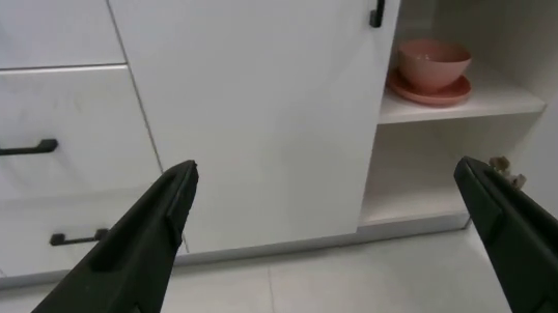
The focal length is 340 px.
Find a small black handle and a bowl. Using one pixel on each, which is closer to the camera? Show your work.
Small black handle: at (379, 19), depth ~ 46.1 cm
Bowl: at (428, 70), depth ~ 62.8 cm
Compare the depths: 46.1 < 62.8
Answer: small black handle
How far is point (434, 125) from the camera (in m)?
1.015
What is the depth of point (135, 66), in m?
0.464
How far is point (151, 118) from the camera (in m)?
0.515
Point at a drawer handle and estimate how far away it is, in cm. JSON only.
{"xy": [47, 148], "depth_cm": 49.6}
